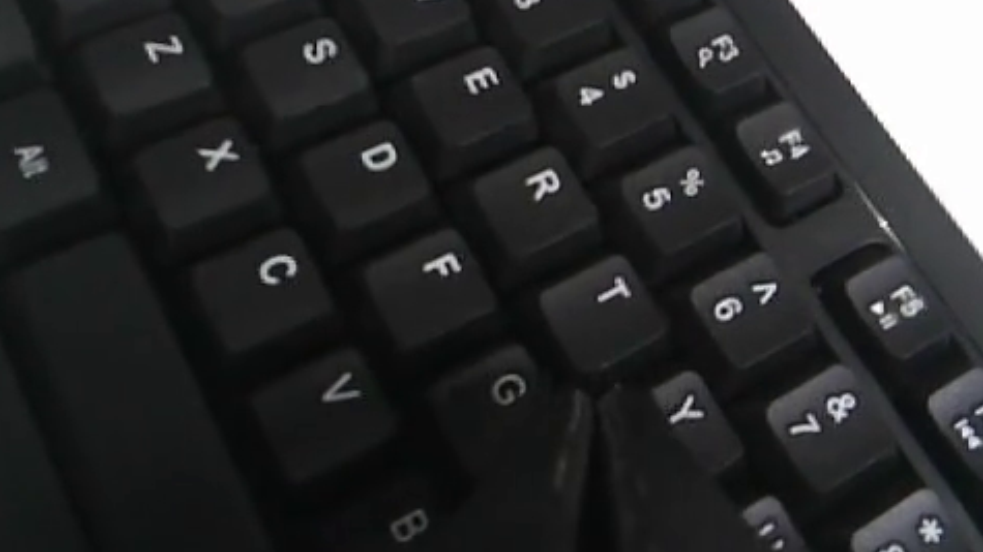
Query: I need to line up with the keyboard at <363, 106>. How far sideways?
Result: Seen from the wrist camera, the keyboard at <363, 106> is offset from the fingertips by 0.032 metres left.
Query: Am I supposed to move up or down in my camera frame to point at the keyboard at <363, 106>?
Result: In the wrist camera image, pointing straight at the keyboard at <363, 106> requires the gripper to move up.
